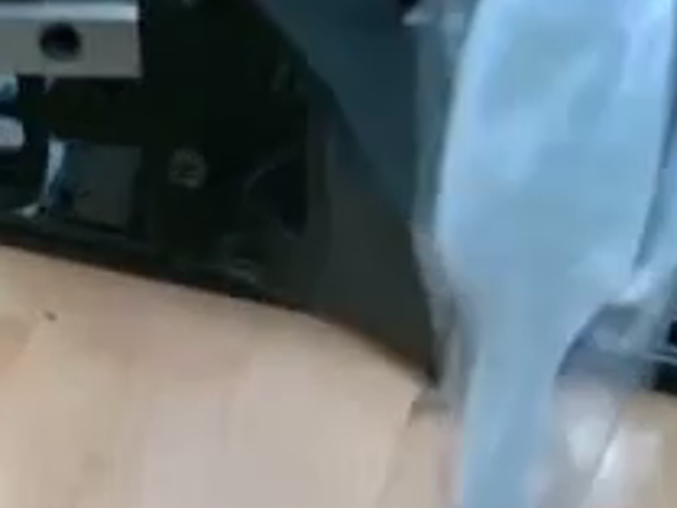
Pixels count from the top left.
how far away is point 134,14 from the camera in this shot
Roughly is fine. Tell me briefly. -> Point 134,14 is at a depth of 0.15 m.
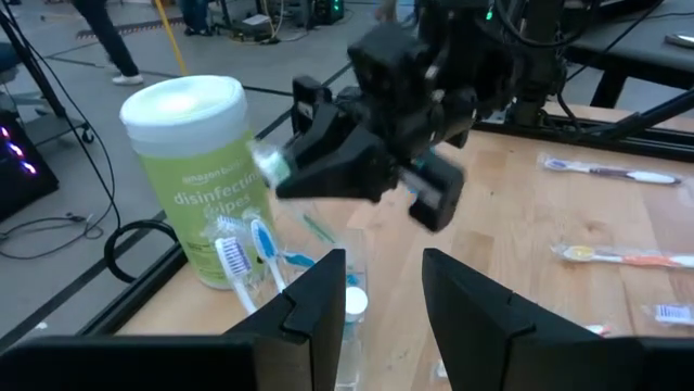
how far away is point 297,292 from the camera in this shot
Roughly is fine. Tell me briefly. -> Point 297,292 is at a depth of 0.07 m.
